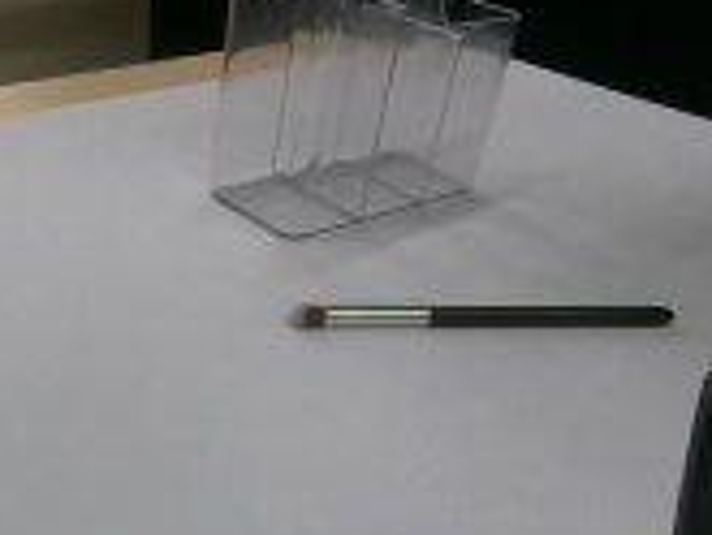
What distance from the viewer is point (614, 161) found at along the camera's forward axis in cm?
56.1

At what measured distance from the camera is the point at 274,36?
38.3 cm

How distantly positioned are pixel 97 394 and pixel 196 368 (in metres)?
0.04

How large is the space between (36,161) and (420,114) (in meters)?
0.18

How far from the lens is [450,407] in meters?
0.32

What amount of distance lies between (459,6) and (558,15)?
668 millimetres

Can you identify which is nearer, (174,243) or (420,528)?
(420,528)

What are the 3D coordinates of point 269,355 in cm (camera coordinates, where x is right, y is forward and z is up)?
(-3.0, 32.1, -3.0)

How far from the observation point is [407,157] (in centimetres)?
43.6

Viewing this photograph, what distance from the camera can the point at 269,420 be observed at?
289mm

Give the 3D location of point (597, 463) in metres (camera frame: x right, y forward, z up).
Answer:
(0.071, 0.303, -0.060)

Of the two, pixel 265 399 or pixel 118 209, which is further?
pixel 118 209

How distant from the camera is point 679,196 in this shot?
525 millimetres

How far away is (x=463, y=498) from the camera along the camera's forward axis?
275 millimetres

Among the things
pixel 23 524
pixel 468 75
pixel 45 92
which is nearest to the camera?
pixel 23 524

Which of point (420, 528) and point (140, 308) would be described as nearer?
point (420, 528)

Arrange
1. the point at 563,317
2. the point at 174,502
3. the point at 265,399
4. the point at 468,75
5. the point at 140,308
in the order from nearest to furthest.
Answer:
the point at 174,502 → the point at 265,399 → the point at 140,308 → the point at 563,317 → the point at 468,75

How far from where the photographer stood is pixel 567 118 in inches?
24.40

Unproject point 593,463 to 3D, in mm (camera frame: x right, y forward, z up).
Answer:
(70, 302, -60)

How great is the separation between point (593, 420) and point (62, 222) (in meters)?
0.22

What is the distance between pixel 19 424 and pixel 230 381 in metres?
0.07

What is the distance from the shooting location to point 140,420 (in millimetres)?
276

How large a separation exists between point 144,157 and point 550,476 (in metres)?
0.26
